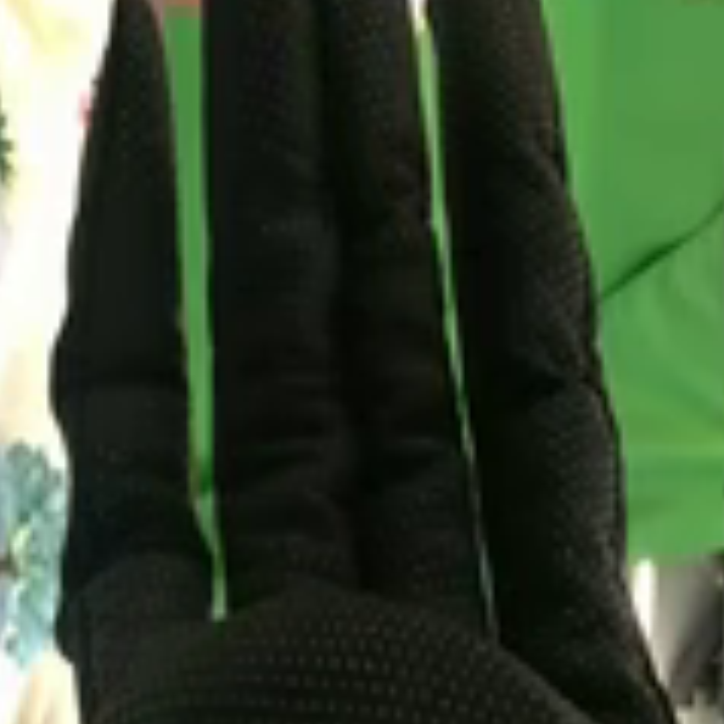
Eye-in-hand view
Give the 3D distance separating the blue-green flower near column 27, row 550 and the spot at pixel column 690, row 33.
1.32 m
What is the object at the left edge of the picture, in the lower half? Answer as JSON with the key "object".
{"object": "blue-green flower"}
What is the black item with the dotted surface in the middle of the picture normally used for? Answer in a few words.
covering and protecting a hand
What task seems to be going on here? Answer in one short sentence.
A gloved hand is being held up close to the camera, but no clear task can be seen.
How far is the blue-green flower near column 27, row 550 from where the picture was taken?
0.22 m
